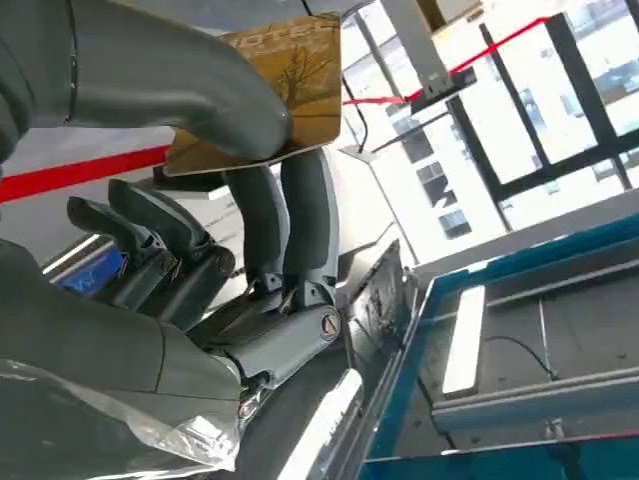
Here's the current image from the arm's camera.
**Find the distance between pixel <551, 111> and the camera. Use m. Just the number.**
4.46

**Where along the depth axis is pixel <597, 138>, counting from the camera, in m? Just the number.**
4.38

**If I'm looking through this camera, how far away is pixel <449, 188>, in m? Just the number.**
5.00

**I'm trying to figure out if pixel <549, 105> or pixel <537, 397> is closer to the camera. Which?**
pixel <537, 397>

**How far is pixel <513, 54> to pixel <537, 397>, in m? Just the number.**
3.60

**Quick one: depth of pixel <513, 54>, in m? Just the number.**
4.44

